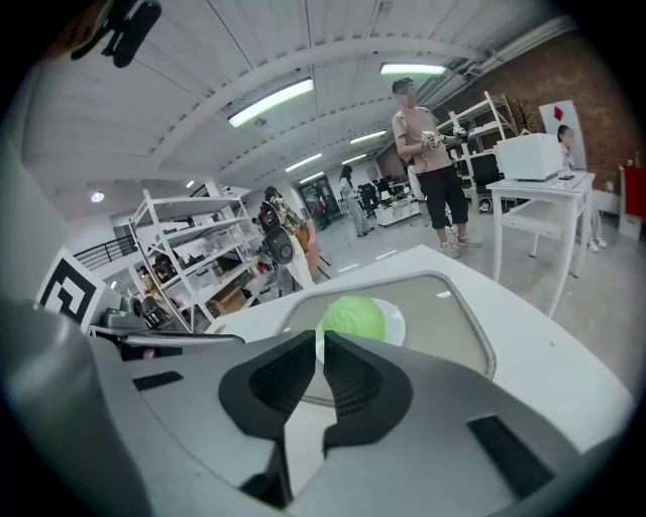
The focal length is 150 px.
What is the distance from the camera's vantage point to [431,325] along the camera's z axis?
0.607 ft

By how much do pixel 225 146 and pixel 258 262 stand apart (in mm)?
2581

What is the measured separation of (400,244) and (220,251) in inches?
105.07

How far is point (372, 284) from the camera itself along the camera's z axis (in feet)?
1.111

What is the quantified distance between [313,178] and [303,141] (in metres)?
1.750

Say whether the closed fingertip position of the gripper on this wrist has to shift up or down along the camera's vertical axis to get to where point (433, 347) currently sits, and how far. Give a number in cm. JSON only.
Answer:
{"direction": "down", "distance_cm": 6.8}

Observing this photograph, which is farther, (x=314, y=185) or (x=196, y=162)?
(x=314, y=185)

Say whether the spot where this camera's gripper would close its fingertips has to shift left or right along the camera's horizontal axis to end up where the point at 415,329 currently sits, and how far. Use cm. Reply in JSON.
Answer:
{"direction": "right", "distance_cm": 14.6}

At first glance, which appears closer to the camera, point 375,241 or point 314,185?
point 375,241

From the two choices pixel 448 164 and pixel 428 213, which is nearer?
pixel 448 164

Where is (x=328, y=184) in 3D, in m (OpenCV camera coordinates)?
(0.251, -2.662, 5.409)

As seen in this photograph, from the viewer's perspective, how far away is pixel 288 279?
8.941 feet

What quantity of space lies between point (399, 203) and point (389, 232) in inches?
30.23

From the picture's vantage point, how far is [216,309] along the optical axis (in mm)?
1785

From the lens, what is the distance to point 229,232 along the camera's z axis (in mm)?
2237

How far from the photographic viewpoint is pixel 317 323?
29.9 cm

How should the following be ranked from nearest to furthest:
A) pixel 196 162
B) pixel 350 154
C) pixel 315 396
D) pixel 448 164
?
pixel 315 396, pixel 448 164, pixel 196 162, pixel 350 154

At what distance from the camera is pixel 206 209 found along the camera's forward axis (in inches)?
89.70

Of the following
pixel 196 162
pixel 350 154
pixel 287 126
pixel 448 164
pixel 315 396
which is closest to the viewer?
pixel 315 396

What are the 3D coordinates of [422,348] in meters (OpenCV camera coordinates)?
(0.133, 0.124, 0.162)

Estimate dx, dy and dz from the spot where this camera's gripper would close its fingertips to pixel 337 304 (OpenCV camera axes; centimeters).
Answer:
(3.1, 2.1, 11.7)

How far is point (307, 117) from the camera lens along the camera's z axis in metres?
2.576

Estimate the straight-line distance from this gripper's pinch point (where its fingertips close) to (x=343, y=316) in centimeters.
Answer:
10.4

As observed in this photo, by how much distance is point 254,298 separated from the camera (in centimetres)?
222.6

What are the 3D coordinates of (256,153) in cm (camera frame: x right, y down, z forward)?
(-153.3, -239.6, 306.2)

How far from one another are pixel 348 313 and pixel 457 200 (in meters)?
1.698

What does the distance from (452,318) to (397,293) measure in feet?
0.382
